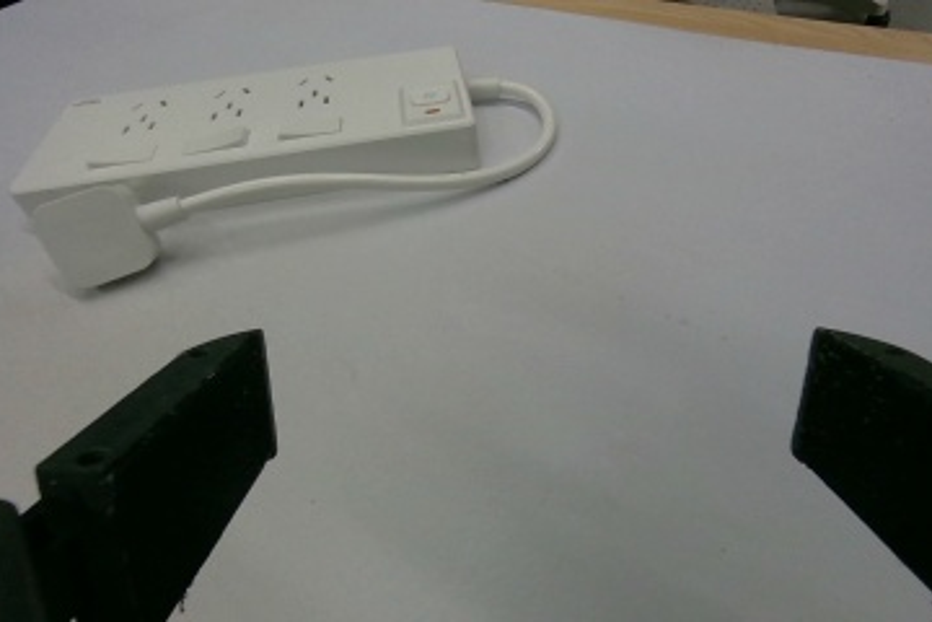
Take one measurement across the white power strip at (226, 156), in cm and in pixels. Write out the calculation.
Actual span ≈ 24.5 cm
Endpoints: (24, 209), (513, 83)
Span in pixels = √((513 - 24)² + (209 - 83)²) = 505 px
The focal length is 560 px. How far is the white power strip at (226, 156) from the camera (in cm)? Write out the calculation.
Depth = focal length · actual span / span in pixels = 560 · 24.5 / 505 = 27.2 cm
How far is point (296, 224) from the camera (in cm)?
25.5
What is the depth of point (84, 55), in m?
0.41
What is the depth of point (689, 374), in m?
0.18
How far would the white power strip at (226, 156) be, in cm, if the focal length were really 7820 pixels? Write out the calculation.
Depth = focal length · actual span / span in pixels = 7820 · 24.5 / 505 = 379.4 cm
